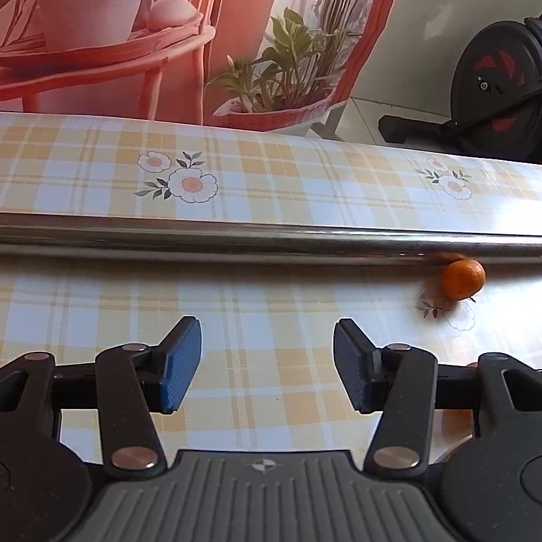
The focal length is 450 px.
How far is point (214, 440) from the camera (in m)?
0.213
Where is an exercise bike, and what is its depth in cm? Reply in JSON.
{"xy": [519, 76], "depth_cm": 106.7}
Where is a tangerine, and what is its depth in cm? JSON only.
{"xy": [463, 277], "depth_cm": 30.1}
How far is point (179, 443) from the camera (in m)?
0.207
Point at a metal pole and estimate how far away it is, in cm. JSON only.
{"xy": [374, 242], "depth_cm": 30.4}
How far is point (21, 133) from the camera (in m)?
0.337
